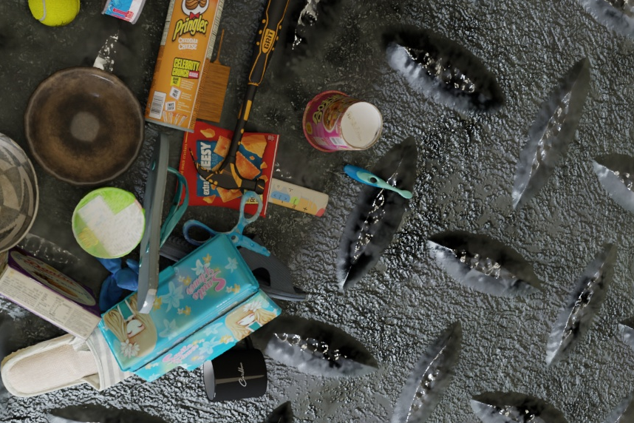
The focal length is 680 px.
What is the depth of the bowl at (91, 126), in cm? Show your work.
Edge pixels: (24, 126), (144, 126)
Real size parallel to the image plane: about 16.7 cm
Size in pixels = 144 - 24 = 120 px
Depth = focal length * real size / size in pixels = 680 * 16.7 / 120 = 94.6 cm
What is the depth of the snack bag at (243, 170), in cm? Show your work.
Edge pixels: (179, 161), (272, 176)
Real size parallel to the image plane: about 14.3 cm
Size in pixels = sqrt((272 - 179)^2 + (176 - 161)^2) = 94 px
Depth = focal length * real size / size in pixels = 680 * 14.3 / 94 = 103.4 cm
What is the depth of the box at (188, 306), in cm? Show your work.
Edge pixels: (115, 361), (251, 270)
Real size parallel to the image plane: about 23.2 cm
Size in pixels = sqrt((251 - 115)^2 + (361 - 270)^2) = 164 px
Depth = focal length * real size / size in pixels = 680 * 23.2 / 164 = 96.2 cm
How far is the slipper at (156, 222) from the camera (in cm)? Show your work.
Edge pixels: (168, 135), (144, 313)
Real size parallel to the image plane: about 25.2 cm
Size in pixels = sqrt((168 - 144)^2 + (313 - 135)^2) = 180 px
Depth = focal length * real size / size in pixels = 680 * 25.2 / 180 = 95.2 cm
